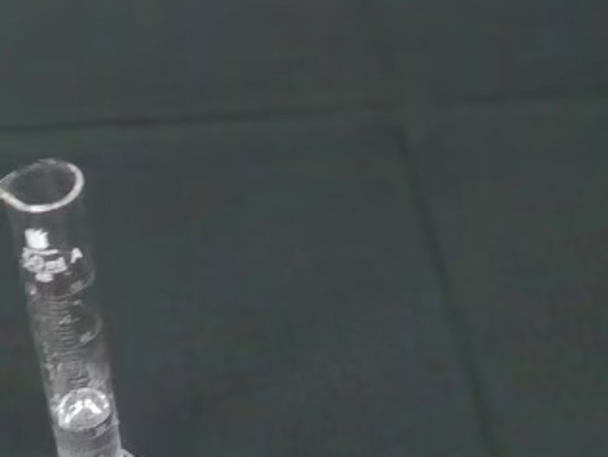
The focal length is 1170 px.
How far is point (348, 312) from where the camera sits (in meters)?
0.628

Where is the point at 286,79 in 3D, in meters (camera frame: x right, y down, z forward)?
(-0.012, -0.100, 0.781)

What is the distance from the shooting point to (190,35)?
2.687 ft

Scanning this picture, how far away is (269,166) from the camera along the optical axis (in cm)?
71.6

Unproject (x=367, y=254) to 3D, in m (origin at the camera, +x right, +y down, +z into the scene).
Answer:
(0.036, 0.015, 0.661)

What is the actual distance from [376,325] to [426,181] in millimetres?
121

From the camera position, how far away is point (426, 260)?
657 millimetres

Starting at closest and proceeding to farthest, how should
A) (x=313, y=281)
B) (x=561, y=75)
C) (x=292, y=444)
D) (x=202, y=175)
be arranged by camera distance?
(x=292, y=444) → (x=313, y=281) → (x=202, y=175) → (x=561, y=75)

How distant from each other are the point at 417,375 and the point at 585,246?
0.138 m

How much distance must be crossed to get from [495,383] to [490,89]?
0.817ft

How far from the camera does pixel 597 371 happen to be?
1.974 ft

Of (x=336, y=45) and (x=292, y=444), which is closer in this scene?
(x=292, y=444)

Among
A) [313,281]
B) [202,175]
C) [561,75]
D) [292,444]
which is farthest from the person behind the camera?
[561,75]

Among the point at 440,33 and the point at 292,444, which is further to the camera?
the point at 440,33

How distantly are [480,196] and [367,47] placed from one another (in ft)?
0.550

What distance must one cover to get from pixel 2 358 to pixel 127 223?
11.3cm

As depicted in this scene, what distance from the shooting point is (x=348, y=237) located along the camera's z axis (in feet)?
2.202

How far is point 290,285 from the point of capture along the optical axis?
0.643 meters

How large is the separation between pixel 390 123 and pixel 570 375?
0.717 feet

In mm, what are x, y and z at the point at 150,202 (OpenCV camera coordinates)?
(-91, -15, 692)

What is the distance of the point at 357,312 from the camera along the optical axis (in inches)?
24.74

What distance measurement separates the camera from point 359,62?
2.613ft

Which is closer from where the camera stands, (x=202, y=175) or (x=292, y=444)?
(x=292, y=444)
